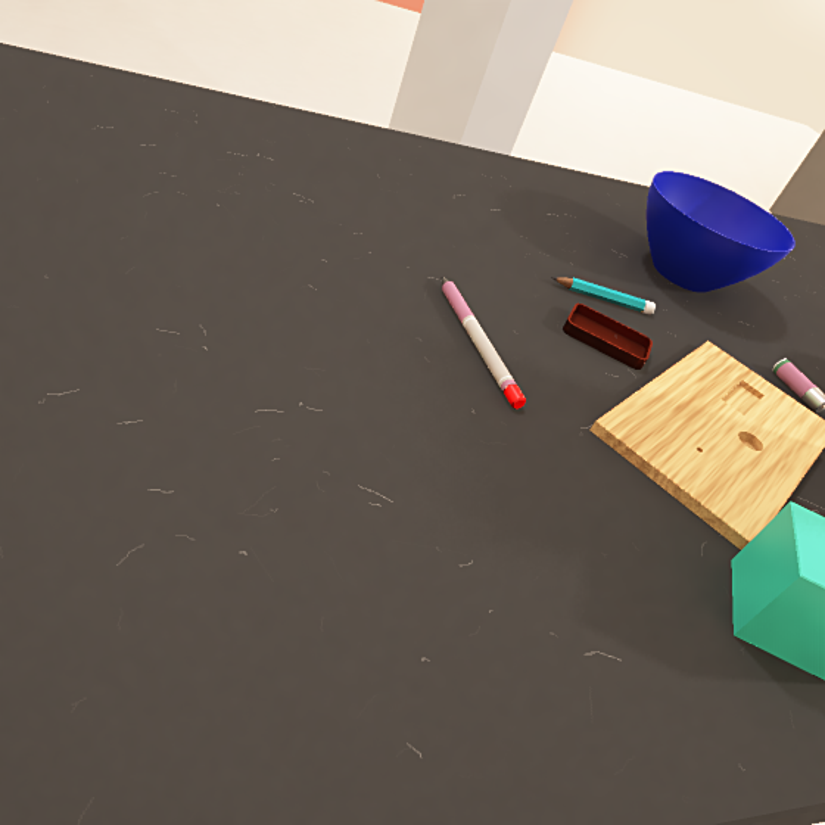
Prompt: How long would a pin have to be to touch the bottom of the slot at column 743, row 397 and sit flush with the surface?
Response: 0.5 centimeters

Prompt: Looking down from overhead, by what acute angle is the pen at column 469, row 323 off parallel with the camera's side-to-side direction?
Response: 70°

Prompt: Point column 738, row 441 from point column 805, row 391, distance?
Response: 12.8 centimeters

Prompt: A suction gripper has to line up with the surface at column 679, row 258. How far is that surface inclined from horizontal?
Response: 58°

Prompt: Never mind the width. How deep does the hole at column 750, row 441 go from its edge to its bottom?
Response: 0.7 centimeters

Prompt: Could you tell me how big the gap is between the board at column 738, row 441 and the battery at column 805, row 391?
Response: 1.6 centimeters

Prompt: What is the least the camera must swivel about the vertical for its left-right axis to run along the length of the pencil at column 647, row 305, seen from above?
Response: 3°

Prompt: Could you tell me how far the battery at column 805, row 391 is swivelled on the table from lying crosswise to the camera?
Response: 67°

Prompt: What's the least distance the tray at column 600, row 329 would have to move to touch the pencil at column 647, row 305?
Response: 3.1 centimeters

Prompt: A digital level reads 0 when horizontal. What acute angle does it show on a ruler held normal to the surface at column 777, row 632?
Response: 0°

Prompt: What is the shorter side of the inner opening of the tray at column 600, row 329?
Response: 3.5 centimeters

